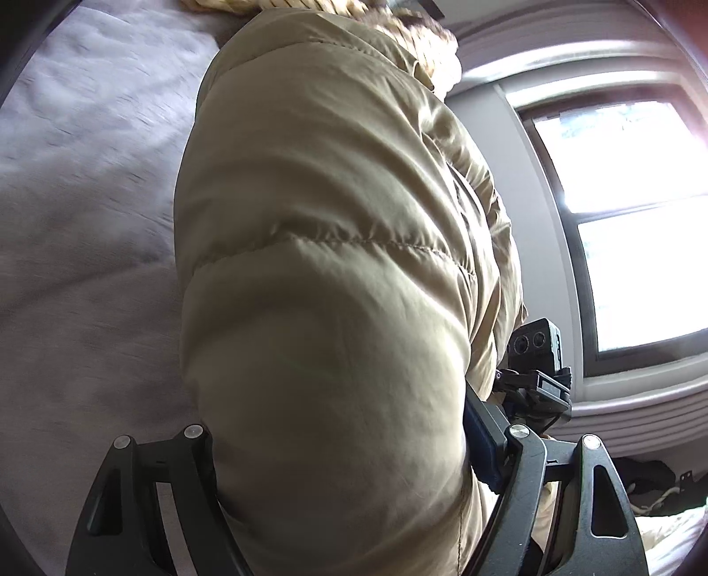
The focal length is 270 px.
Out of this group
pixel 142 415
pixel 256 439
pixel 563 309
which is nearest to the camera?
pixel 256 439

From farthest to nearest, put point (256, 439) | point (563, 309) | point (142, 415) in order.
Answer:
point (563, 309)
point (142, 415)
point (256, 439)

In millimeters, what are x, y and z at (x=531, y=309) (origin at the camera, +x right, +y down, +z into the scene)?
(676, 32, 901)

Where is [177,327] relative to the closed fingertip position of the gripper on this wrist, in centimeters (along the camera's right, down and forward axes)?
(-13.6, -1.5, 4.4)

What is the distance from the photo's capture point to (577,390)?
30.50 inches

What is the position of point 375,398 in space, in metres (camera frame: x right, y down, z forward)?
(0.005, 0.024, 0.066)

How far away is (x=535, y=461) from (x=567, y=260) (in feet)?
3.576

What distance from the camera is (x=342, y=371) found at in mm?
65

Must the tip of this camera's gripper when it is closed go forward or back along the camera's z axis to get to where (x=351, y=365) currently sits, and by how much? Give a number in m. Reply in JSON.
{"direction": "back", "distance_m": 0.065}

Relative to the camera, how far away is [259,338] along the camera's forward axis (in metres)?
0.065

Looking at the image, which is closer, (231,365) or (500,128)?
(231,365)

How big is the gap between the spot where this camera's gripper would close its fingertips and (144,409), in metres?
0.161

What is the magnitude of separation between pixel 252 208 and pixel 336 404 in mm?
55

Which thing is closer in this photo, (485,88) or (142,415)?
(142,415)

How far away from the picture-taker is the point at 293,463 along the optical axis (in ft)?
0.197

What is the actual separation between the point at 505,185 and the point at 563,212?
0.284 meters

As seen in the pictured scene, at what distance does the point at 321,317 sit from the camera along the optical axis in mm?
64

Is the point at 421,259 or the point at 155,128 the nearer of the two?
the point at 421,259

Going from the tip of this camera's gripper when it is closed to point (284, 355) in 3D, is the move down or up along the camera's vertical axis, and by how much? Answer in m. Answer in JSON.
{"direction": "up", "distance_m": 0.022}

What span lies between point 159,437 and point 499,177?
1.303 meters

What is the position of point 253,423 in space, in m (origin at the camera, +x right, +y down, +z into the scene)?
(-0.027, 0.032, 0.063)

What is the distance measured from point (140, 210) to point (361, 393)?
0.218 metres

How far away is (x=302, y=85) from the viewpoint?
0.068 m

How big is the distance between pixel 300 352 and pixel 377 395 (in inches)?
0.87

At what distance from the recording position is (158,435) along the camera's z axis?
0.145 metres

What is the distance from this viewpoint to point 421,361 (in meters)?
0.073

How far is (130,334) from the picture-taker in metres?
0.145
